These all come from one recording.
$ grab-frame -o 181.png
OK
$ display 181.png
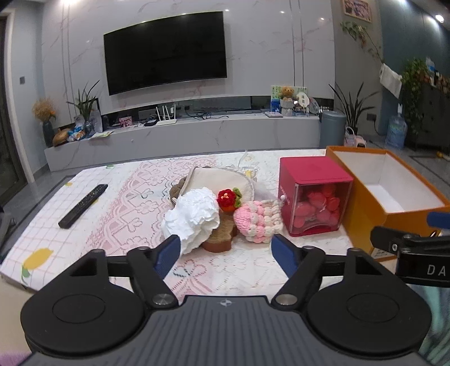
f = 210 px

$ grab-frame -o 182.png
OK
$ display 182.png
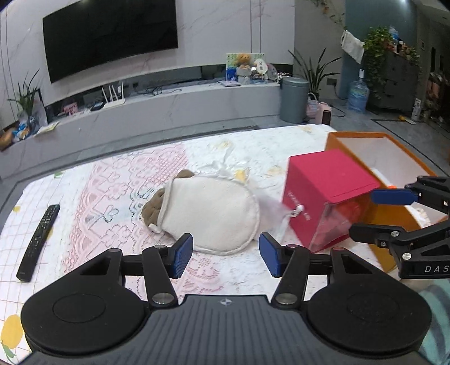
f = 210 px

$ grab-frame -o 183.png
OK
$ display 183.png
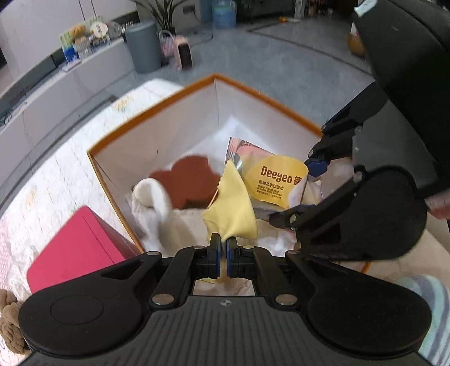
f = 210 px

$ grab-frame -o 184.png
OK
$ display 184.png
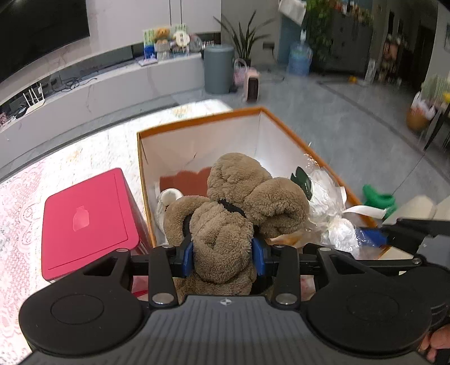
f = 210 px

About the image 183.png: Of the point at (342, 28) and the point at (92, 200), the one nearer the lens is the point at (92, 200).
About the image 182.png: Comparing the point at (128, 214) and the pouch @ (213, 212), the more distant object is the point at (128, 214).
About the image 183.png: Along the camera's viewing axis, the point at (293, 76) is 122 cm out.
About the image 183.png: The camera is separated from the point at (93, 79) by 118 cm.
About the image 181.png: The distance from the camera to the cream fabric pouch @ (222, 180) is 47 cm.
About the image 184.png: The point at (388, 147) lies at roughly 120 cm from the camera.
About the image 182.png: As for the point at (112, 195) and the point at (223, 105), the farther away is the point at (223, 105).
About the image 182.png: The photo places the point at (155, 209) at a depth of 36 cm.
